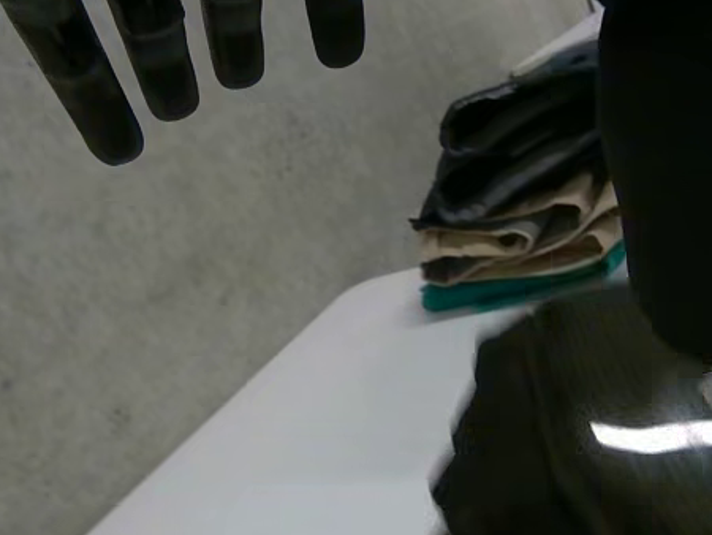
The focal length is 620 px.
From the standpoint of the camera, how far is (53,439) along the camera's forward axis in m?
0.605

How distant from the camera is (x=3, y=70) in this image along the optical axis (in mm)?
646

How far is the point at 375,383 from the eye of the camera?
611mm

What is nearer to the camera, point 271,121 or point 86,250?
point 86,250

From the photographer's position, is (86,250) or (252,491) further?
(86,250)

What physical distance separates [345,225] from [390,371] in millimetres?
447

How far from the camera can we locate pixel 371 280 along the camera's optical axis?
3.164ft

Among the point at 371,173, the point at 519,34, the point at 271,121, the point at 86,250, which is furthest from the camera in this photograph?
the point at 519,34

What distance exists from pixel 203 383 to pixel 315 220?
0.334 m

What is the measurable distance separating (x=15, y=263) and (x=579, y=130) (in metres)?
0.550

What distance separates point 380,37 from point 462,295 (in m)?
0.749

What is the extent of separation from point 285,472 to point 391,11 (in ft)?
3.447

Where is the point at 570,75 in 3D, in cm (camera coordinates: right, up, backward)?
(18.4, 16.5, -53.7)

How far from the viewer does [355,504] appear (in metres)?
0.440

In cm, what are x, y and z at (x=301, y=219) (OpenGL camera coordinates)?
(-8.4, 7.3, -95.2)

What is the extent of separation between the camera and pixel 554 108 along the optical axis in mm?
547

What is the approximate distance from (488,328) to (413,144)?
72.0 centimetres

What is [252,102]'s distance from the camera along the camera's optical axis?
922 mm

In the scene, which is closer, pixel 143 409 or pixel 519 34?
pixel 143 409

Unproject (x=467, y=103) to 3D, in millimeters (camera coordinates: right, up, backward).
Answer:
(99, 146, -557)

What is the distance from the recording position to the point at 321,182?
100.7cm

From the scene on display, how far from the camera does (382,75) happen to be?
47.80 inches

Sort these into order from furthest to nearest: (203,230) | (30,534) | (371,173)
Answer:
1. (371,173)
2. (203,230)
3. (30,534)
